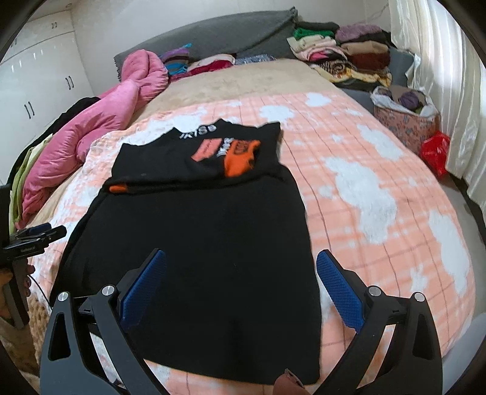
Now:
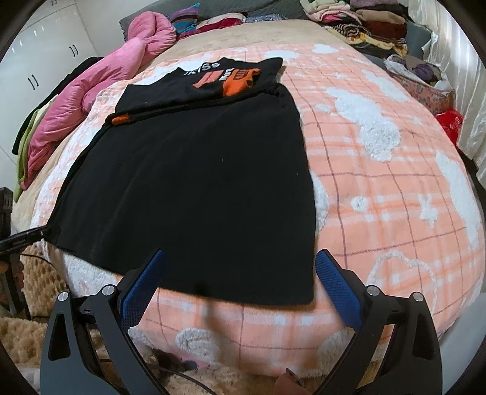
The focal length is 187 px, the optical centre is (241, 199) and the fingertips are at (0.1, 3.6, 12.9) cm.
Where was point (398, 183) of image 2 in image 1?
[393, 264]
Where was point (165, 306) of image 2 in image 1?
[195, 385]
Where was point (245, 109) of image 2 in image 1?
[251, 199]
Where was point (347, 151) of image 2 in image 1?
[348, 243]
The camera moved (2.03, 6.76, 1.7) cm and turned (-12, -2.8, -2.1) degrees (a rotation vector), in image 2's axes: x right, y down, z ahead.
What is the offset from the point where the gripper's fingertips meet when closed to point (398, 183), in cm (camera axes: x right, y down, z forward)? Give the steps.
Match in image 1: (393, 264)
Lens distortion: too large to triangulate
Depth ≈ 14.5 cm
Right of the camera ≈ 16.6 cm
Down from the camera ≈ -1.6 cm
Offset = (right, down, depth) - fingertips = (16.6, -1.6, 14.5) - (0.1, 3.6, 12.9) = (16.5, -5.2, 1.6) cm
Between the fingers? no
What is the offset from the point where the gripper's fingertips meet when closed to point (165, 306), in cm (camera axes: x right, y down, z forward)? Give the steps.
Match in image 1: (195, 385)
Lens distortion: too large to triangulate
Depth ≈ 13.9 cm
Right of the camera ≈ -6.8 cm
Down from the camera ≈ 9.6 cm
Offset = (right, down, depth) - fingertips = (-6.8, 9.6, 13.9) - (0.1, 3.6, 12.9) = (-6.9, 6.0, 1.0) cm
Between the fingers? no
